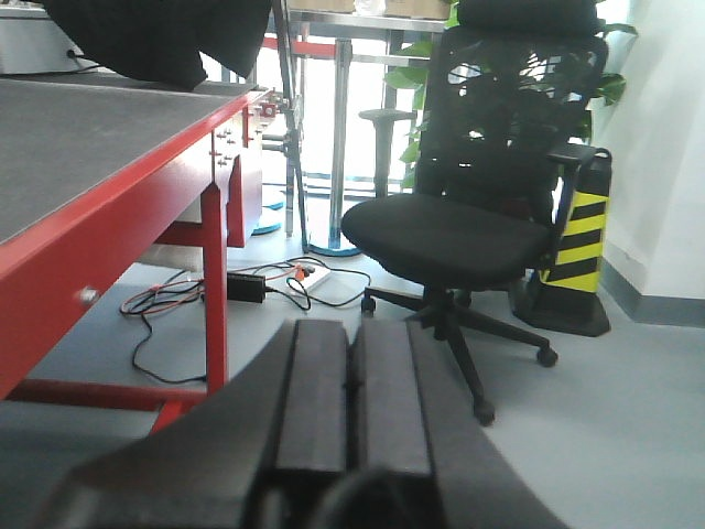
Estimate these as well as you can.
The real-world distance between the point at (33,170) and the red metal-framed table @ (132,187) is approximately 0.12 m.
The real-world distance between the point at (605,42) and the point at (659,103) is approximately 0.55 m.
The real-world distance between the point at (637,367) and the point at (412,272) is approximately 0.86 m.
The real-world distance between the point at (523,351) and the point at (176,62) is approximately 1.31 m.
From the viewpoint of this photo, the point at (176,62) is 1.25 m away.
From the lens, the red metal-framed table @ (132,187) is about 0.62 m away.
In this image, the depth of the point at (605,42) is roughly 1.47 m.
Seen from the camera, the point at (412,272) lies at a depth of 1.33 m.
